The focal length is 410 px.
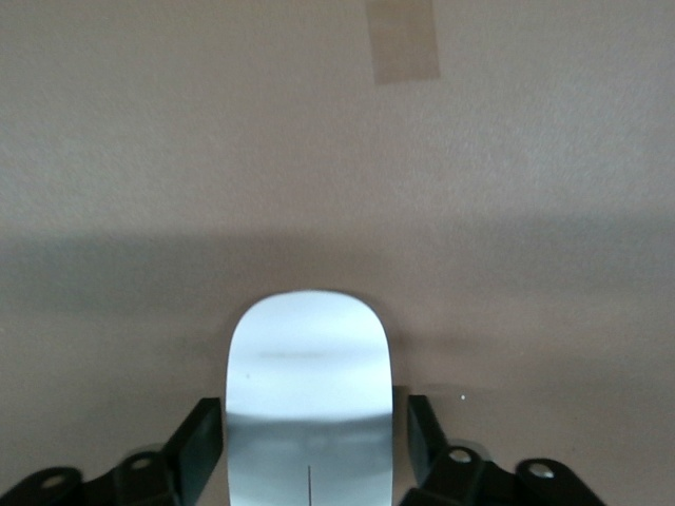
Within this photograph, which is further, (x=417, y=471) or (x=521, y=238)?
(x=521, y=238)

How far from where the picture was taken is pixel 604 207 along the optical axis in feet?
0.500

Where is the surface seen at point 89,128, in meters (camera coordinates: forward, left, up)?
(0.147, 0.091, 0.047)

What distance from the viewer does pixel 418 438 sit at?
12.9cm

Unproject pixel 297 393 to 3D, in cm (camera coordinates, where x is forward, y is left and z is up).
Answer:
(14.2, 1.5, -4.7)

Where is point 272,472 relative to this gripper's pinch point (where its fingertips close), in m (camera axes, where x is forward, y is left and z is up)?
(-0.023, 0.013, -0.013)

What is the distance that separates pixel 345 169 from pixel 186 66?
0.068 meters

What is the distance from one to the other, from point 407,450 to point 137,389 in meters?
0.108

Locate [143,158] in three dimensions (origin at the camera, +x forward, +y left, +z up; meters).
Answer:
(0.148, 0.072, 0.036)

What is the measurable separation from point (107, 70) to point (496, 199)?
0.149 m

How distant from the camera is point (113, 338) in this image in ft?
0.507

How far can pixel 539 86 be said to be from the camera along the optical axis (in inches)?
5.81

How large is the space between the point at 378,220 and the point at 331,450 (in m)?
0.083

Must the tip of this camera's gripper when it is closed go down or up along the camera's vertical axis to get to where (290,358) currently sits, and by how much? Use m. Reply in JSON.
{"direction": "up", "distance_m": 0.027}

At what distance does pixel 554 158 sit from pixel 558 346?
0.072 metres

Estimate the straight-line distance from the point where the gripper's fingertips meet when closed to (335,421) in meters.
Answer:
0.025

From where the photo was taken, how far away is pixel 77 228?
0.150 meters

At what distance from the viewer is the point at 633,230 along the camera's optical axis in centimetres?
15.3

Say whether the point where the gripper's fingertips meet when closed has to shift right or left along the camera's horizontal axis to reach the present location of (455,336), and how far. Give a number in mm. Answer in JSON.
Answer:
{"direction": "right", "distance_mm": 54}

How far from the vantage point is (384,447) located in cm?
14.2

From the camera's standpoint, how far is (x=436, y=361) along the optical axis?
0.157 m

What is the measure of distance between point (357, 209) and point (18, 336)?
137 millimetres

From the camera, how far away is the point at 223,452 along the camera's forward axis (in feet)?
0.517
